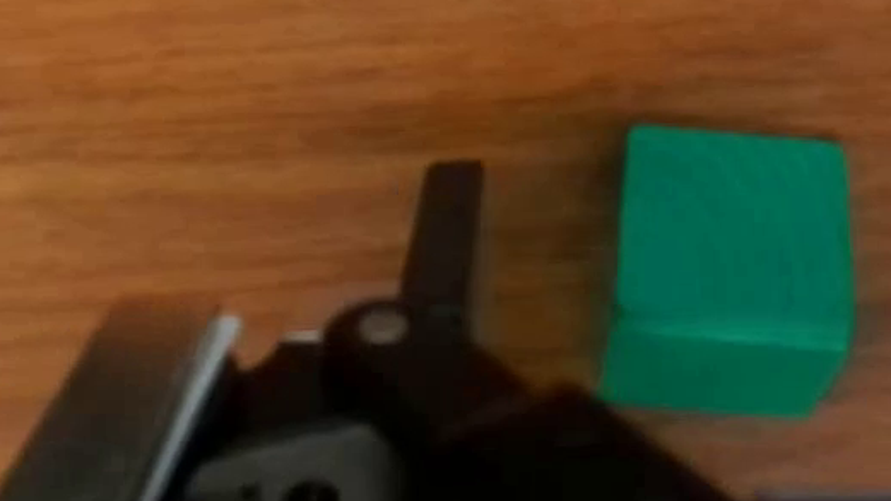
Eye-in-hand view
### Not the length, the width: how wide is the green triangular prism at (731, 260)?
28 mm or so.

